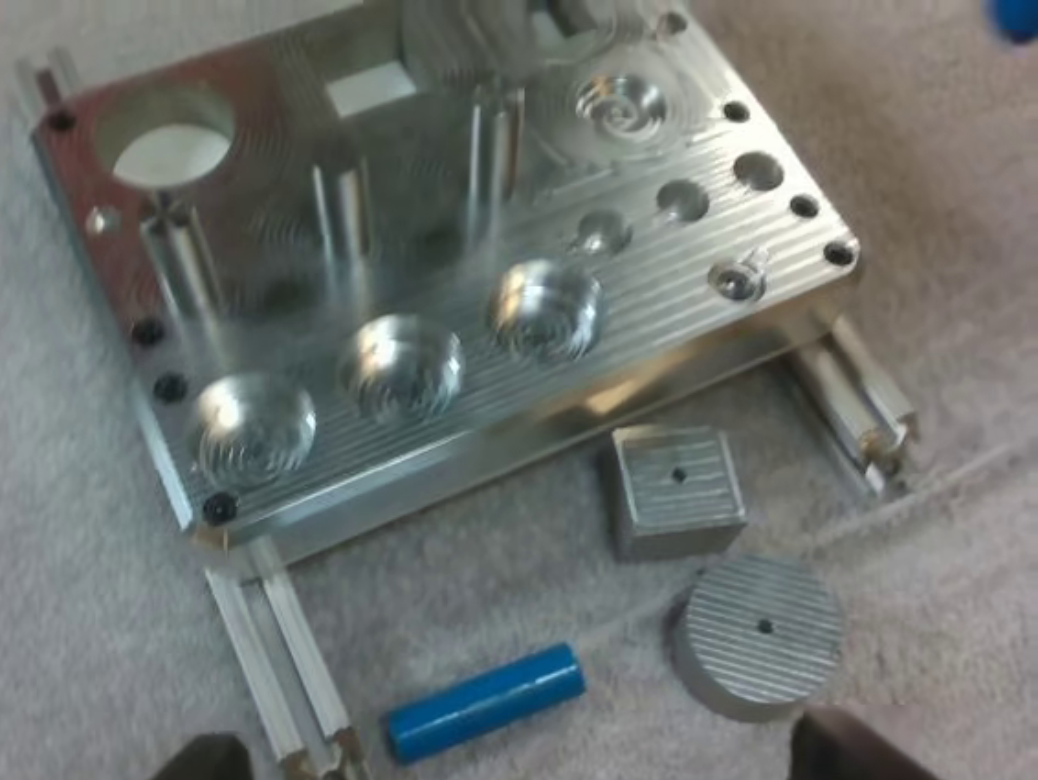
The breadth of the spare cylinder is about 1.7 cm.
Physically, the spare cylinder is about 6.6 cm in length.
